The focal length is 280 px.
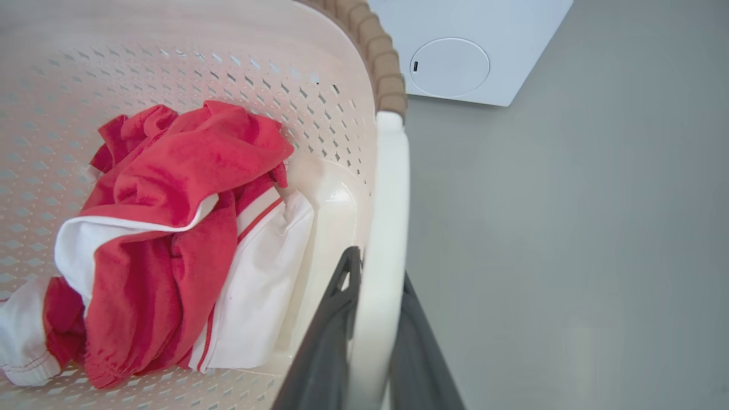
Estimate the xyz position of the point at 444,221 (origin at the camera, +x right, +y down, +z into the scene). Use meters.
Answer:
(0.124, 0.023, 0.426)

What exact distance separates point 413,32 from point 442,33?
1.43 inches

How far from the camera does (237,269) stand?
174mm

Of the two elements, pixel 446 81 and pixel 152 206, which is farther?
pixel 446 81

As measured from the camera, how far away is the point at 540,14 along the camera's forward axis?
0.288m

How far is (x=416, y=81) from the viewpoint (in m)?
0.426

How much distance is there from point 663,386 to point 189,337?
1.792 feet

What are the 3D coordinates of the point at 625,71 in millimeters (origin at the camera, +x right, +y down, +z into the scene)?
(444, -230, 450)

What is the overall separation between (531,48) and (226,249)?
1.305 feet

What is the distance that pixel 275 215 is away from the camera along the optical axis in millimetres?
188

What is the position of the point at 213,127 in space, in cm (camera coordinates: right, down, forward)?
(-8.6, -4.5, 15.8)

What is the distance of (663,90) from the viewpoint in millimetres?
442

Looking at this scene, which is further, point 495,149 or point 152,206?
point 495,149

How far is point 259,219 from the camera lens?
0.182 meters

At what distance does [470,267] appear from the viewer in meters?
0.404

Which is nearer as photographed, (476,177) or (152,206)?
(152,206)

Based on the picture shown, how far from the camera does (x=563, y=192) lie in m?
0.421

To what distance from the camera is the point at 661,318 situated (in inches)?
14.11

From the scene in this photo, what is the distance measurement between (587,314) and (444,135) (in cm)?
32.8

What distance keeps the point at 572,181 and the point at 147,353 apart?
537 millimetres

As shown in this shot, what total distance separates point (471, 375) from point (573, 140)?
15.49 inches
